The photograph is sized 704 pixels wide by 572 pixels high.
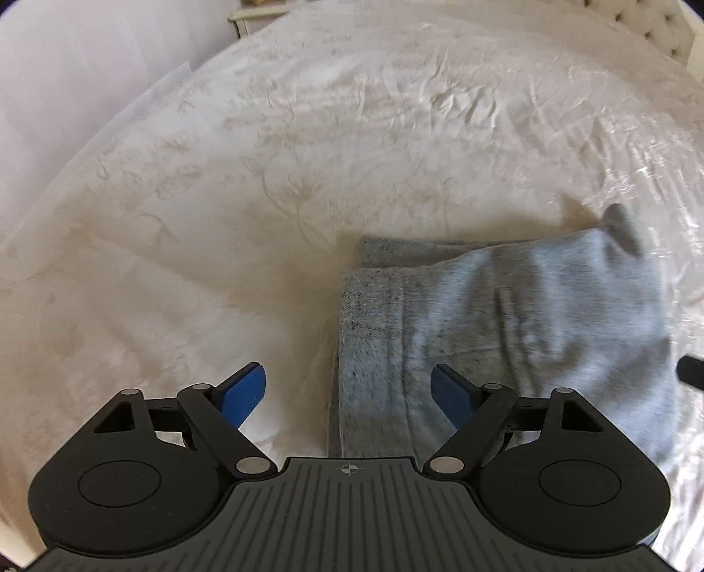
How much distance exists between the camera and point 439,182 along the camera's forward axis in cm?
28.7

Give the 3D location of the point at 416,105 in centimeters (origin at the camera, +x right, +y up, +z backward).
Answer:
(7.8, 24.0, -35.5)

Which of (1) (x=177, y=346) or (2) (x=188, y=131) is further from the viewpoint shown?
(2) (x=188, y=131)

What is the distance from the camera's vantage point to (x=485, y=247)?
0.23 meters

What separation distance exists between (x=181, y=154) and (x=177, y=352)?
0.24 meters

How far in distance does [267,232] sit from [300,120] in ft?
0.57

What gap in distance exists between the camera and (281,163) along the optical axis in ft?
1.00

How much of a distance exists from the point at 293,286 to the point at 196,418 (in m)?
0.17

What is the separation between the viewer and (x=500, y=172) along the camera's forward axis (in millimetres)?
294

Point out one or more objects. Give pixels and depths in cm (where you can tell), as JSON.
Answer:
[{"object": "tufted headboard", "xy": [651, 23]}, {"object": "bed", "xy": [287, 177], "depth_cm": 29.6}, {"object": "grey pants", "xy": [507, 321], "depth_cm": 19.9}]

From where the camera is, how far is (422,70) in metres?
0.41

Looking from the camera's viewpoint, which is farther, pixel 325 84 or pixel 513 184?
pixel 325 84

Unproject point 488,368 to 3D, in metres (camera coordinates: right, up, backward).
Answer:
(0.084, -0.045, -0.191)

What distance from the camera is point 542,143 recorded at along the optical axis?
32.0cm

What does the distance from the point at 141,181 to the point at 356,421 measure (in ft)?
1.12

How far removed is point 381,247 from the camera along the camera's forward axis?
0.821 feet

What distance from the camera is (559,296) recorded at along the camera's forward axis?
199 mm

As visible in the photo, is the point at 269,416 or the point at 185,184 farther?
the point at 185,184
